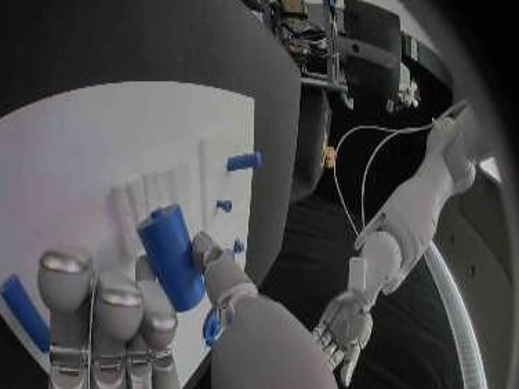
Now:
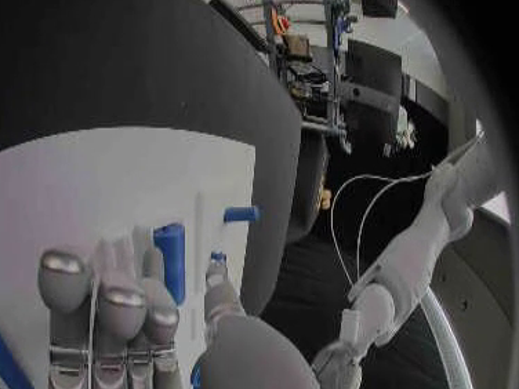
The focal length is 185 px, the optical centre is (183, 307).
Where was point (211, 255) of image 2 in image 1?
[217, 204]
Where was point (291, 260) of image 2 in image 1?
[297, 219]
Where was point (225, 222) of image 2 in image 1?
[229, 171]
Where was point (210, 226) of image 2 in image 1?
[214, 175]
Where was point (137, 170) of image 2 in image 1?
[141, 120]
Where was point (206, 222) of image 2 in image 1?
[210, 171]
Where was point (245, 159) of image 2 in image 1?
[244, 109]
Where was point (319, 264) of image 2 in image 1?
[325, 223]
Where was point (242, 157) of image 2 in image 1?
[241, 108]
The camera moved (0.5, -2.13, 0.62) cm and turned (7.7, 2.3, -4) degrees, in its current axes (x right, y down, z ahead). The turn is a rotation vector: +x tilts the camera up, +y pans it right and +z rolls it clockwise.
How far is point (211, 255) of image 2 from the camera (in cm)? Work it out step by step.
Match in image 1: (217, 204)
Lens distortion: too large to triangulate
Depth by eye ≈ 23.4 cm
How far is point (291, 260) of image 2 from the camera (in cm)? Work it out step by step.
Match in image 1: (297, 219)
Lens distortion: too large to triangulate
Depth by eye ≈ 185.4 cm
